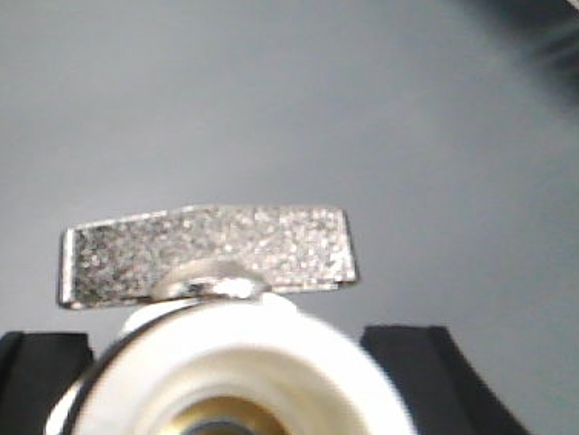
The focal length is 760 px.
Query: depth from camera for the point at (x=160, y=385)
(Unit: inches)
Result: 3.6 inches
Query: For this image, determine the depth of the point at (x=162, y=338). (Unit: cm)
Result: 9.4 centimetres
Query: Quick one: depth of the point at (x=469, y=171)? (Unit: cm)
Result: 150.8 centimetres
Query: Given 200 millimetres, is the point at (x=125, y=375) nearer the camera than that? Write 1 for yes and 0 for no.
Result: 1
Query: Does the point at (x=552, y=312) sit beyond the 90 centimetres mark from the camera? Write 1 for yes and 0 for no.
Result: 1
